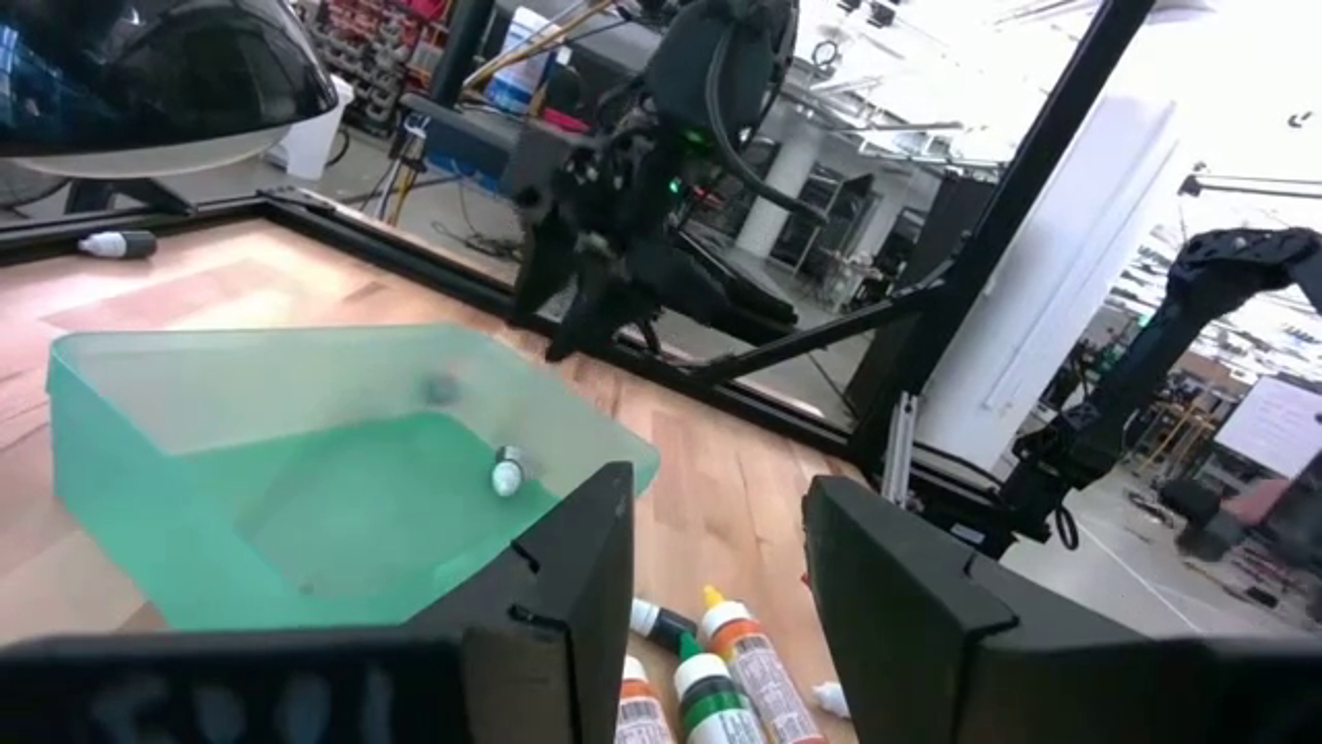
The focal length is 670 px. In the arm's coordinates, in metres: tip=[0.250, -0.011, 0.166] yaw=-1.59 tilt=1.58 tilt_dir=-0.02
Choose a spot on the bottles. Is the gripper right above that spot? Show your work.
Bottles: at (713, 662)
Going straight down, the gripper lands: below the image
Error right in the image ≈ 0.083 m
Error up in the image ≈ 0.154 m
Image right, in the arm's axes = (cos(yaw), sin(yaw)) = (cos(-1.59), sin(-1.59)) = (-0.019, -1.000)
Image up, in the arm's axes = (-sin(yaw), cos(yaw)) = (1.000, -0.019)
Move = error right · image right + error up · image up = 0.083 · (-0.019, -1.000) + 0.154 · (1.000, -0.019) = (0.152, -0.086) m
Goal = tip + move = (0.250, -0.011) + (0.152, -0.086) = (0.402, -0.097) m
Distance to move = √(0.152² + (-0.086)²) = 0.175 m
Lined up (within 0.02 m)? 0.175 ≥ 0.02, so no
